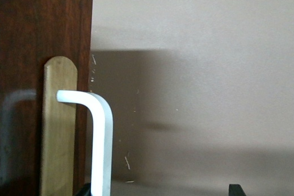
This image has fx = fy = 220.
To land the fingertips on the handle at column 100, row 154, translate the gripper 3.6 centimeters left, 3.5 centimeters up and 2.9 centimeters back.
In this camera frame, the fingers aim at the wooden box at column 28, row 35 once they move up.
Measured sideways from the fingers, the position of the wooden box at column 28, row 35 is 7.8 centimeters left.
